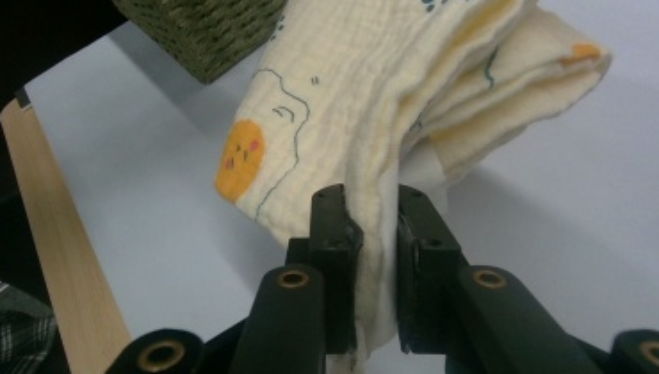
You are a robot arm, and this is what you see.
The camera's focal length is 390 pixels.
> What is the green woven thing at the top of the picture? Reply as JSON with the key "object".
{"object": "basket"}
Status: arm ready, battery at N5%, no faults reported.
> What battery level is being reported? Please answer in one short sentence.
The battery is at N5%.
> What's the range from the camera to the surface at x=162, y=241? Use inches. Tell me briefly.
That's 10.3 in.
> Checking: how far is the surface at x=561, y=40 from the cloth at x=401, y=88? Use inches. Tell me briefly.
Roughly 2.2 in.
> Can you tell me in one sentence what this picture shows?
A black gripper is holding a folded cream cloth with cartoon-like prints above a white surface, with part of a green woven basket behind it.
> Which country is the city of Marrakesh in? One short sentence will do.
Marrakesh is in Morocco.
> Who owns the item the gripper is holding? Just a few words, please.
Can't tell from the photo.
